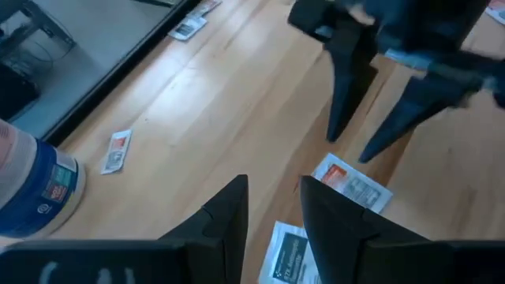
Before grasping the dark-print packet at pixel (288, 252), what lateral and vertical alignment move is needed? (Unit: cm) Just the number. Use signs: + is left and up. -> [-1.8, -10.3]
how much further forward from fingertips to the dark-print packet at pixel (288, 252)
(Unit: cm) Just the number. -> 7.4
